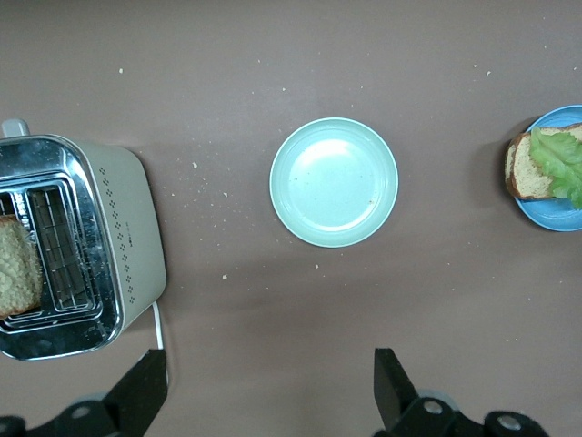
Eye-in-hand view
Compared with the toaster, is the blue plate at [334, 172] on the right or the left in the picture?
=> right
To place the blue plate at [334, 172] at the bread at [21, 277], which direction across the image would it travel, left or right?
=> left
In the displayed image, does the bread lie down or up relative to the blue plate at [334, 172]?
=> down
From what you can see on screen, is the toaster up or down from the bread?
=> up
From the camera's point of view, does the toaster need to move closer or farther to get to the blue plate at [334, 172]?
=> farther
